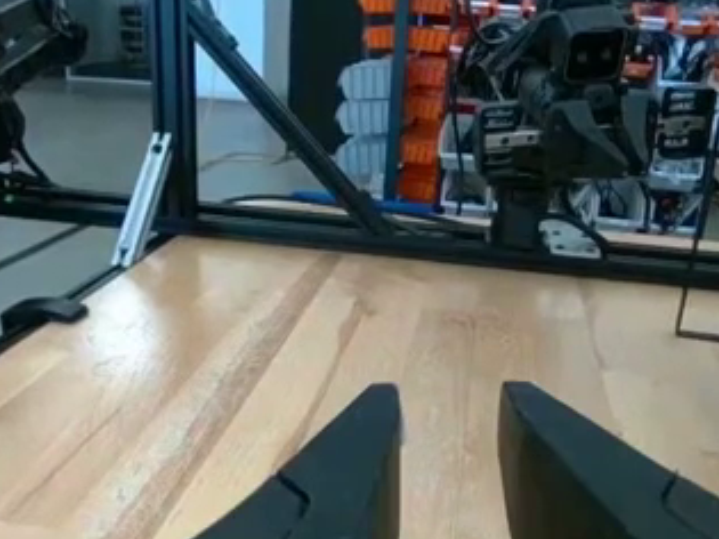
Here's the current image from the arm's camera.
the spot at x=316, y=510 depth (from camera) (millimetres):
65
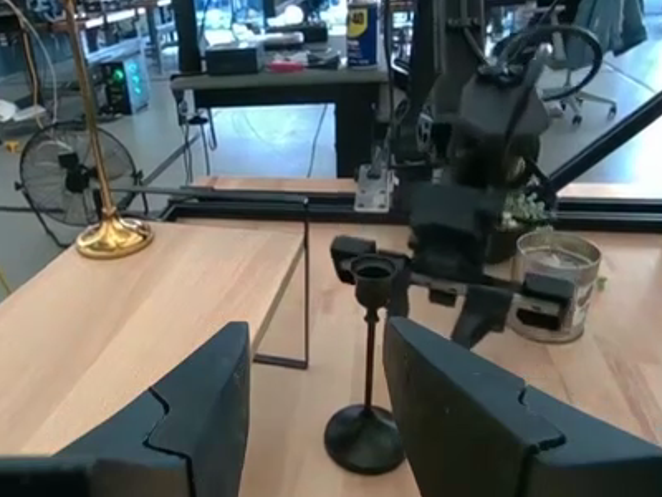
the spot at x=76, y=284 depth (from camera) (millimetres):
391
